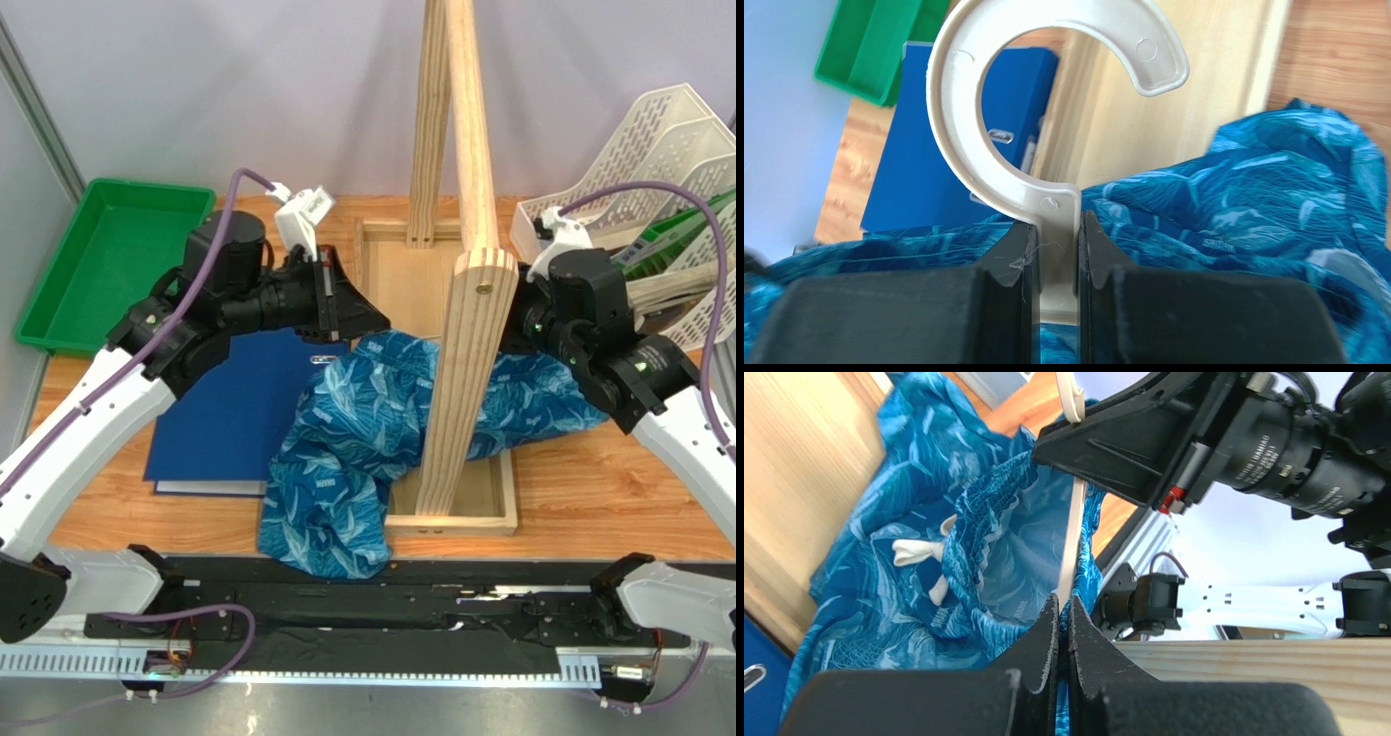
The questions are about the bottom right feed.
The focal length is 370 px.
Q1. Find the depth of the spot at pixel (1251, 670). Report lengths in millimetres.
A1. ~208 millimetres

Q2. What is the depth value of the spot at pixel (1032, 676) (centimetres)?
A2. ~7 centimetres

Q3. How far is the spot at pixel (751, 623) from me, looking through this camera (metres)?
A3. ~0.28 metres

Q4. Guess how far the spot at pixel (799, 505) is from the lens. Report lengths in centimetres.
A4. ~37 centimetres

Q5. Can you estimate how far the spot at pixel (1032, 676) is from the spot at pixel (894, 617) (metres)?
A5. ~0.30 metres

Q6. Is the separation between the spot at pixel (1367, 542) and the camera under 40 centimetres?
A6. Yes

